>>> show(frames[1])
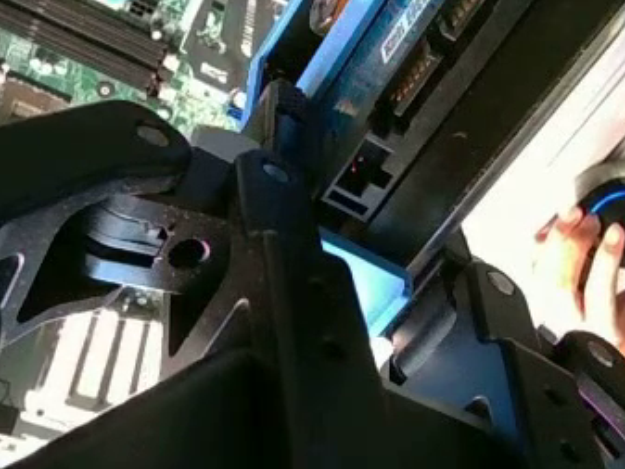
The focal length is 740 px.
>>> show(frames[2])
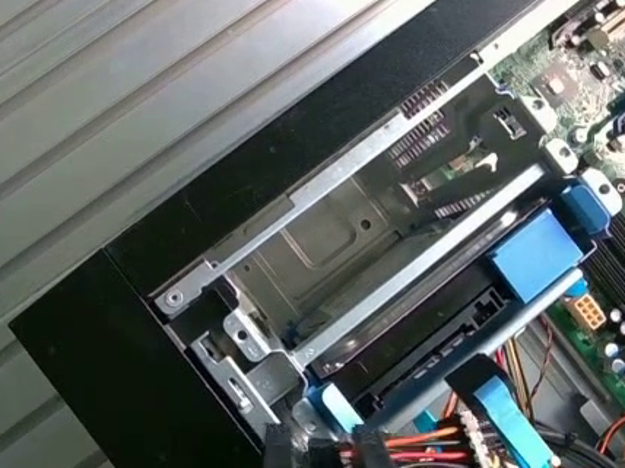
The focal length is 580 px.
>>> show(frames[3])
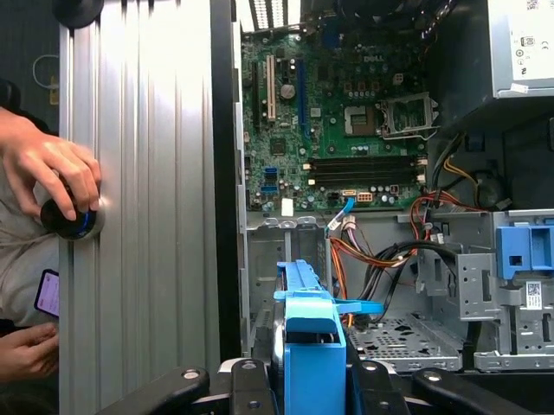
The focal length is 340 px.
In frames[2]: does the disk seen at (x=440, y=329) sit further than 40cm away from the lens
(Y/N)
N
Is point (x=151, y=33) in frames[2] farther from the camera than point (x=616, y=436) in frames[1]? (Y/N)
Y
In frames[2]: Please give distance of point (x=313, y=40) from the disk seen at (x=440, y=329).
22.7cm
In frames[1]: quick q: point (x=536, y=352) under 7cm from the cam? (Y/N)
N
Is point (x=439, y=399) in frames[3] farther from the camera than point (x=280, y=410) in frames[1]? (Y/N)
Y
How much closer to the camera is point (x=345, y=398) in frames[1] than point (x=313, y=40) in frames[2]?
28.0cm
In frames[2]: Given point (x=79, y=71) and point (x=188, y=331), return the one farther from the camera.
Point (x=79, y=71)
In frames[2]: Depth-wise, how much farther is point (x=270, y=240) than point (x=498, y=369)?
18.2cm
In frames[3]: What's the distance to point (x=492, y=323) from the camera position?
31.4cm
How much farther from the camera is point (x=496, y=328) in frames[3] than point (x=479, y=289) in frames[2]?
11.5cm
